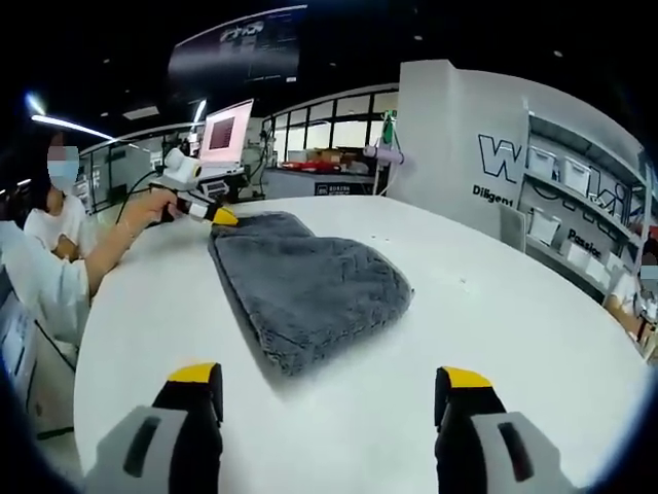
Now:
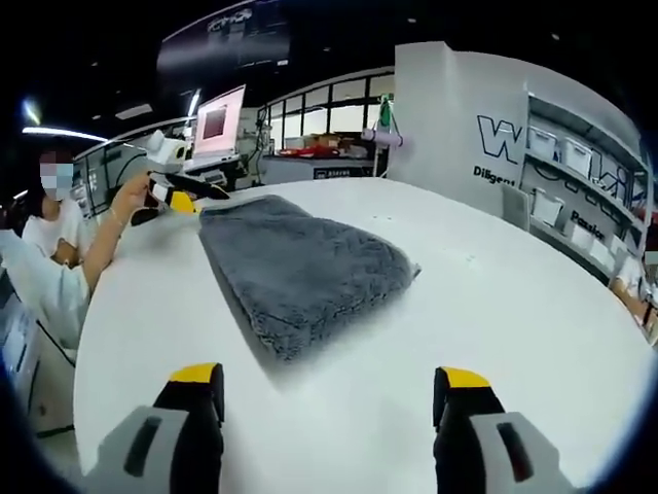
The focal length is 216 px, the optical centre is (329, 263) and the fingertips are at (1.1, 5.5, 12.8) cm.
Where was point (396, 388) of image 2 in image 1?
[394, 405]
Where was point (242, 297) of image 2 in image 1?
[251, 314]
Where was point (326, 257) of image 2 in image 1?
[333, 280]
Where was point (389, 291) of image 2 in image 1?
[389, 318]
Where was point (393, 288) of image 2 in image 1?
[392, 316]
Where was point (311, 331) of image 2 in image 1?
[315, 351]
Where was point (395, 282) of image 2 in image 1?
[395, 310]
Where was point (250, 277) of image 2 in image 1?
[258, 294]
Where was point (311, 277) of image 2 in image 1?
[317, 299]
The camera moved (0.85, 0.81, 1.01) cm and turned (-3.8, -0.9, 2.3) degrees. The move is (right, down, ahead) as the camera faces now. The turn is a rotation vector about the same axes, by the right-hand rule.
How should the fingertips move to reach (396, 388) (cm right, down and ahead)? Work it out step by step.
Match in image 1: (394, 405)
Lens distortion: too large to triangulate
Depth: about 14.5 cm
Right of the camera: about 5.3 cm
Down from the camera: about 9.9 cm
From the fingertips = (right, down, depth) - fingertips = (5.3, 9.9, 14.5) - (1.1, 5.5, 12.8) = (4.2, 4.4, 1.7) cm
Would closing now pinch that exact spot? no
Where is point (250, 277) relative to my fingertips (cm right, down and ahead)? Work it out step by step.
Match in image 1: (258, 294)
Lens distortion: small
Without the rotation = (258, 294) rotated by (3.8, 0.9, -2.3) degrees = (263, 282)
Disparity in x = 263 - 250 = 13 px
Pixels from centre = 263 - 329 = -66 px
Depth = (focal length * move right - pixels from centre * move ahead) / disparity = (216 * 0.85 - (-66) * 1.01) / 13 = (183.6 - (-66.66)) / 13 = 250.26 / 13 = 19.3 cm
Right of the camera: about -7.5 cm
Down from the camera: about 1.3 cm
From the fingertips = (right, down, depth) - fingertips = (-7.5, 1.3, 19.3) - (1.1, 5.5, 12.8) = (-8.6, -4.2, 6.5) cm
Would closing now pinch that exact spot? no
